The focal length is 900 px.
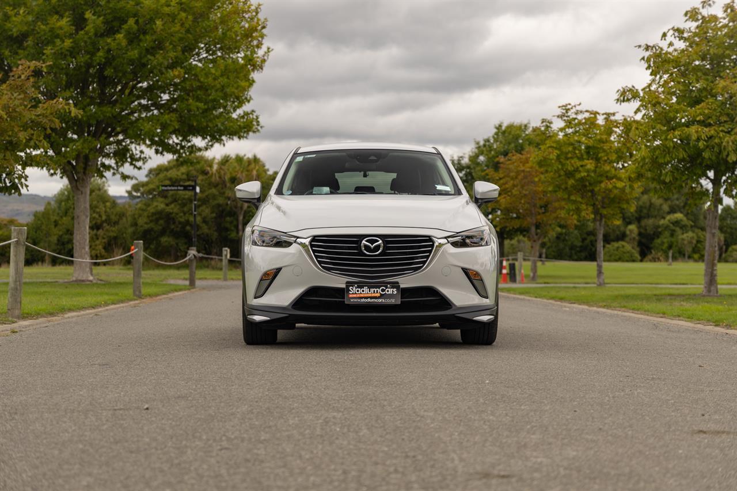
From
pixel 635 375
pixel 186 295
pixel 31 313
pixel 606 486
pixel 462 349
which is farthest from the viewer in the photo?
pixel 186 295

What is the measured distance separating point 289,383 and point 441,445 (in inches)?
76.2

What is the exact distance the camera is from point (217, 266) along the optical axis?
54.9 meters

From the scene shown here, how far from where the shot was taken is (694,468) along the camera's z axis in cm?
371

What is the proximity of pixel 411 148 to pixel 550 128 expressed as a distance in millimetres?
22808

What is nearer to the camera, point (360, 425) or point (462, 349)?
point (360, 425)

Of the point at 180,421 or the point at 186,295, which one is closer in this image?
the point at 180,421

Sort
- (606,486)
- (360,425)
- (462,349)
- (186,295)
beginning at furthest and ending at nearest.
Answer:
1. (186,295)
2. (462,349)
3. (360,425)
4. (606,486)

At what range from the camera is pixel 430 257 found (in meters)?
7.55

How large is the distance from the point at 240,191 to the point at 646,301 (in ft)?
35.4

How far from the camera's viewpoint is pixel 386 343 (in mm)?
8320

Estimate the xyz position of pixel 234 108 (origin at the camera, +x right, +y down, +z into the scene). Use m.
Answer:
(-3.87, -3.95, 25.80)

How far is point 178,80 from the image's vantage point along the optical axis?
948 inches

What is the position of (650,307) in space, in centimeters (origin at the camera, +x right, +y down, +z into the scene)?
(474, 104, 1504)

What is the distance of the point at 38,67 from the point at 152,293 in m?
6.84

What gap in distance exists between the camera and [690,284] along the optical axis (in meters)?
28.8

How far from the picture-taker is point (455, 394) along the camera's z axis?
5336mm

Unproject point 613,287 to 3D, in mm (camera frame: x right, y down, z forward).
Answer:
(7136, 1224, 26078)

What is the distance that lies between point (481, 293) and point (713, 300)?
1099 cm

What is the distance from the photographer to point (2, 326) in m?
10.0

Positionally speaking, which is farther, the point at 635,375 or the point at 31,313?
the point at 31,313

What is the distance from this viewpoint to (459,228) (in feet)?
25.4

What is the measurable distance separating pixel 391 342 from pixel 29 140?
13324mm
